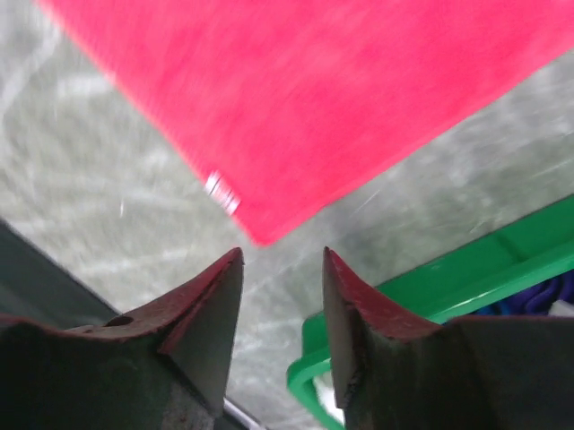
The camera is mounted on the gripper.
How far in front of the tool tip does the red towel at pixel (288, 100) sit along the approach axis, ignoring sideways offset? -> 10.6cm along the approach axis.
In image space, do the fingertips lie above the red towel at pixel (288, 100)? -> No.
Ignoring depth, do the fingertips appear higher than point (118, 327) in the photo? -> Yes.
